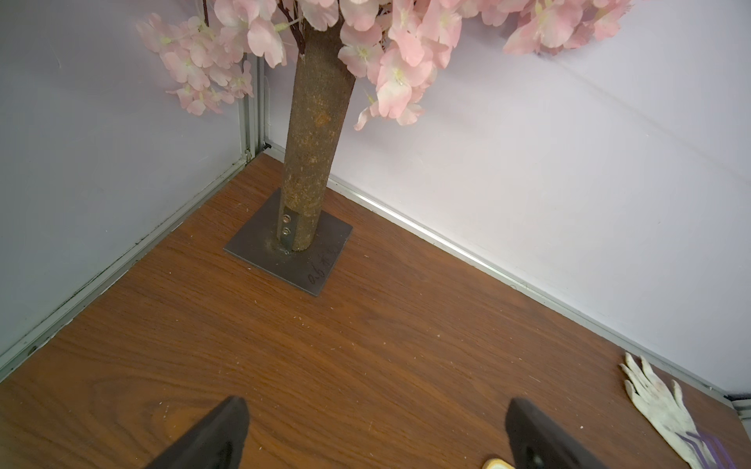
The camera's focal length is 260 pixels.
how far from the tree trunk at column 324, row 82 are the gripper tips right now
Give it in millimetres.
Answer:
Looks like 222 mm.
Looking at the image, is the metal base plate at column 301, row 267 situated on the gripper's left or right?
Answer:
I'm going with left.
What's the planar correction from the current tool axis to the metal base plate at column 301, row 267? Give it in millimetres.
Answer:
It's 109 mm to the left and 106 mm down in the gripper's frame.
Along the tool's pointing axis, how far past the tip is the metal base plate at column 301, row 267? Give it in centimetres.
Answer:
That'd be 27 cm.
